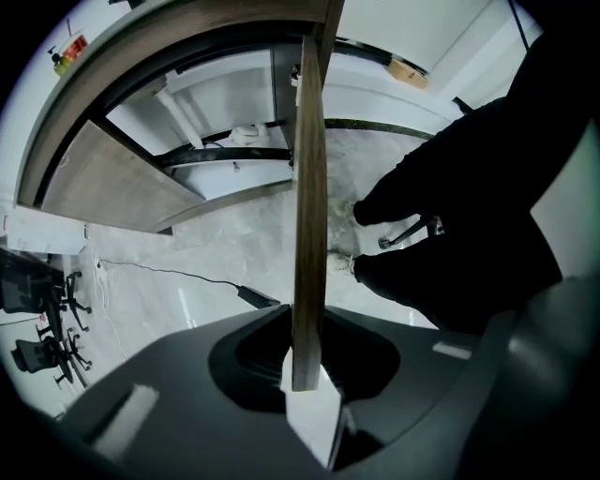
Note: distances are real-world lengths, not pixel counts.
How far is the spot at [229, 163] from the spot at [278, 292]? 58 cm
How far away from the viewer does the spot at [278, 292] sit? 62 cm
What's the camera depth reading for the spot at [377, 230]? 70 cm
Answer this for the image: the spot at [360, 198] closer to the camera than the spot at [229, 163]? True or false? false
